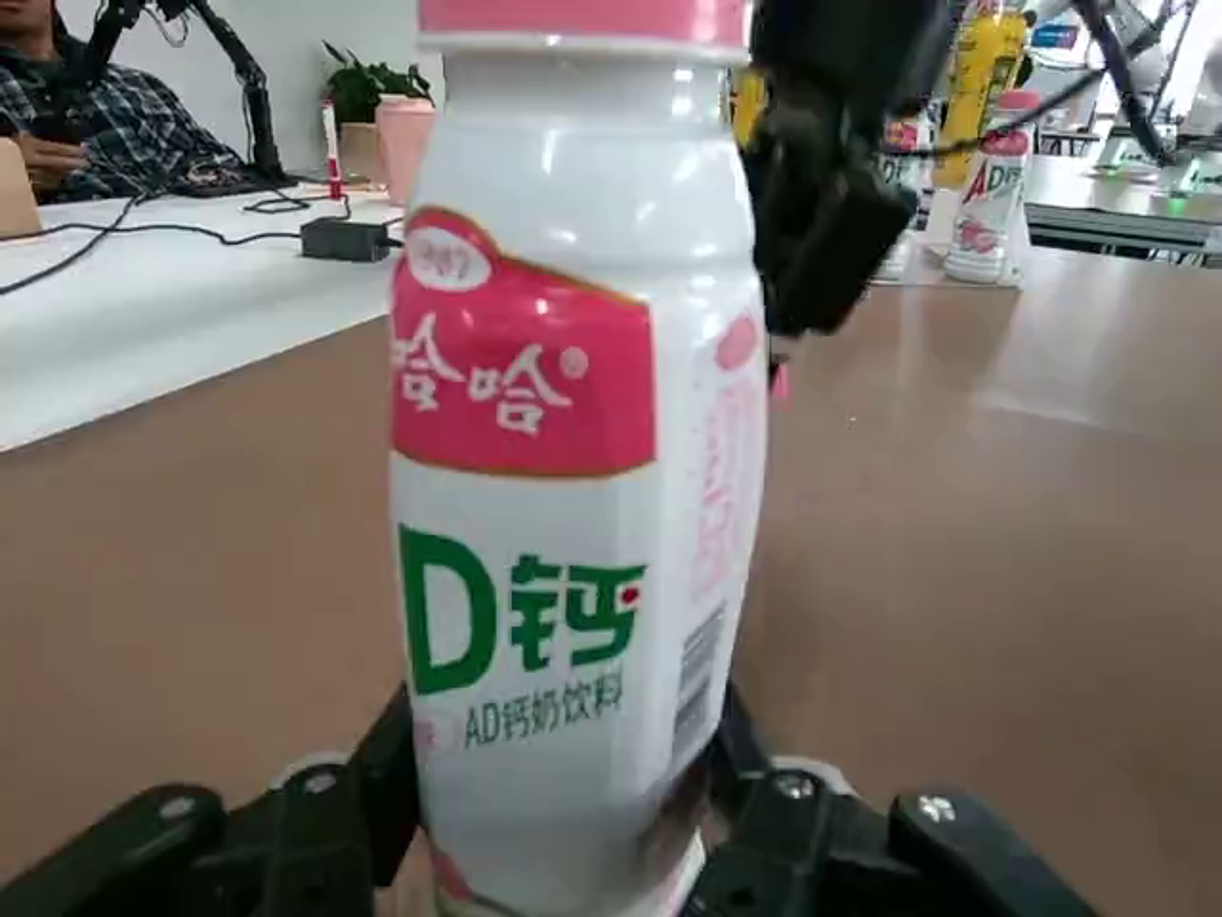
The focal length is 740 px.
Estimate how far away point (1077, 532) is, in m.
0.35
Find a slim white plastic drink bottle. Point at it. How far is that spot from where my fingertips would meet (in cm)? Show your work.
Where the fingertips would meet: at (575, 709), depth ~ 15.6 cm
Slim white plastic drink bottle: at (579, 342), depth ~ 7.7 cm
Ahead = object depth - fingertip depth = 7.7 - 15.6 = -7.9 cm
Right of the fingertips ~ 0.5 cm
Down from the fingertips ~ -6.4 cm
Distance = sqrt(ahead**2 + right**2 + down**2) = sqrt((-7.9)**2 + 0.5**2 + (-6.4)**2) = 10.2 cm
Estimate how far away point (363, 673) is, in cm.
24.5
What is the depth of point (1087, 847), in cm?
20.1
